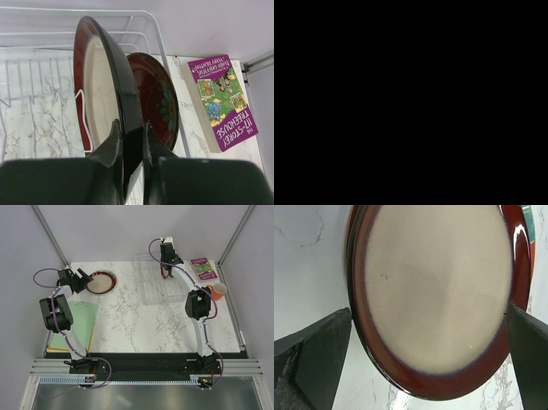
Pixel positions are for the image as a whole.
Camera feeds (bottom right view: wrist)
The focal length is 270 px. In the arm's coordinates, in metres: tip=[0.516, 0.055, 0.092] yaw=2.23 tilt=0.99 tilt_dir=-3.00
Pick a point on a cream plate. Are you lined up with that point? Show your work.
Cream plate: at (440, 272)
Going straight down, the gripper lands at: (384, 302)
Gap right in the picture ≈ 0.055 m
Gap up in the picture ≈ 0.020 m
Picture right, in the arm's axes = (cos(yaw), sin(yaw)) = (cos(2.23), sin(2.23)) = (-0.612, 0.790)
Picture up, in the arm's axes = (-sin(yaw), cos(yaw)) = (-0.790, -0.612)
Move = gap right × picture right + gap up × picture up = 0.055 × (-0.612, 0.790) + 0.020 × (-0.790, -0.612) = (-0.049, 0.031) m
Goal = tip + move = (0.516, 0.055) + (-0.049, 0.031) = (0.467, 0.086) m
Length of the move = √((-0.049)² + 0.031²) = 0.058 m
Lined up (within 0.02 m)? 0.058 ≥ 0.02, so no
